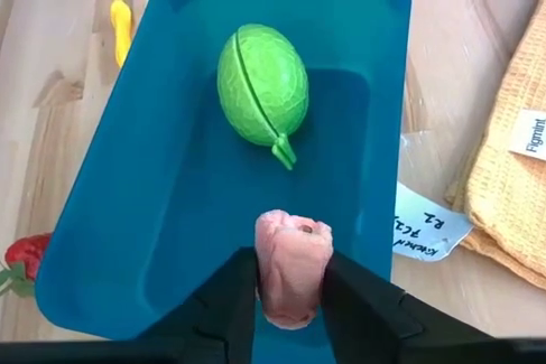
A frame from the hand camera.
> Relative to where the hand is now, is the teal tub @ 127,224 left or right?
left
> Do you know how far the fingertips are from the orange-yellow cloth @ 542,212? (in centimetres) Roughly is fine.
14 centimetres
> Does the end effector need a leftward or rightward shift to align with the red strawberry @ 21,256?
left
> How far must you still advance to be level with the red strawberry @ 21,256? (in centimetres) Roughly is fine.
6 centimetres
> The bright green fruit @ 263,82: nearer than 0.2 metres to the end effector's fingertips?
yes
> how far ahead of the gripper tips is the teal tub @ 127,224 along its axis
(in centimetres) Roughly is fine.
7 centimetres
